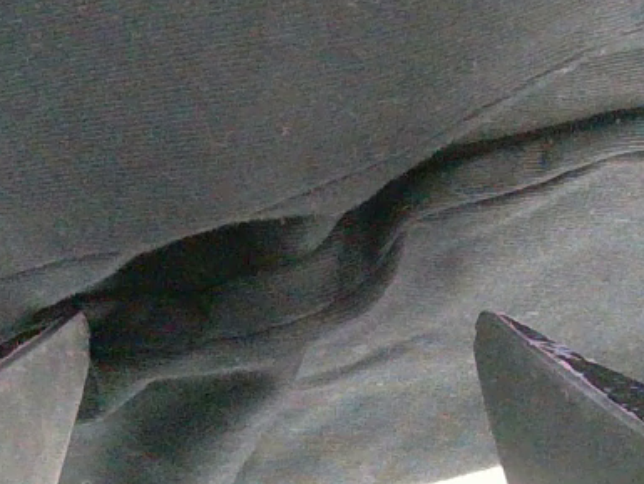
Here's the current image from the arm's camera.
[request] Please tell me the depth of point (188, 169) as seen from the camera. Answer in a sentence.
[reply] From the look of it, point (188, 169) is 0.116 m from the camera.
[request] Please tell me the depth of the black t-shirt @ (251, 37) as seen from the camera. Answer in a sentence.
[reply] From the look of it, the black t-shirt @ (251, 37) is 0.108 m from the camera.
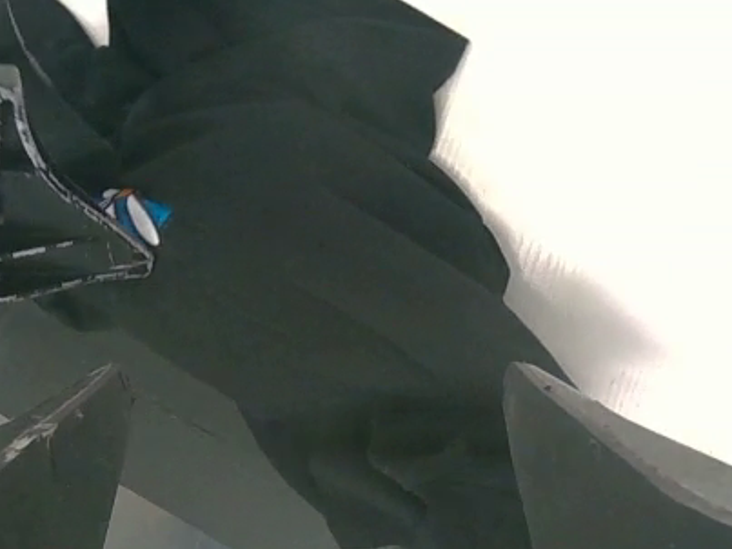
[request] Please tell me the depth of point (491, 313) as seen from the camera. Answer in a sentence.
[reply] From the look of it, point (491, 313) is 0.337 m from the camera.
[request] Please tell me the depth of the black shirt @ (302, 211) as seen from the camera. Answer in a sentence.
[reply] From the look of it, the black shirt @ (302, 211) is 0.375 m from the camera.
